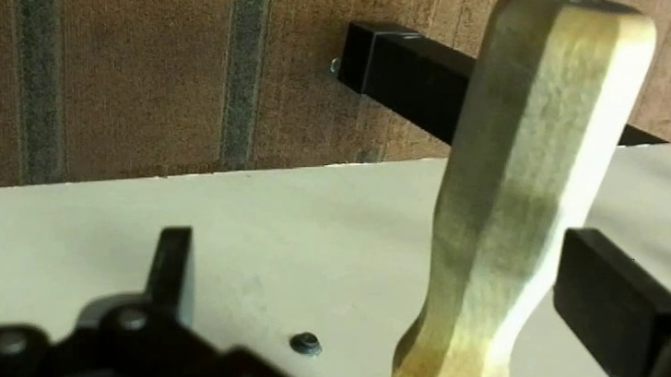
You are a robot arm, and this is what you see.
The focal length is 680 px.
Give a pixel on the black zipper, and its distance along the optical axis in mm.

No black zipper in this image.

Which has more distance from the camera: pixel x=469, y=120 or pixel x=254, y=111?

Pixel x=254, y=111.

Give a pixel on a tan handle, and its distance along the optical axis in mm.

x=509, y=203, 170 millimeters

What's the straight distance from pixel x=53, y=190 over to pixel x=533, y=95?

Roughly 312 millimeters.

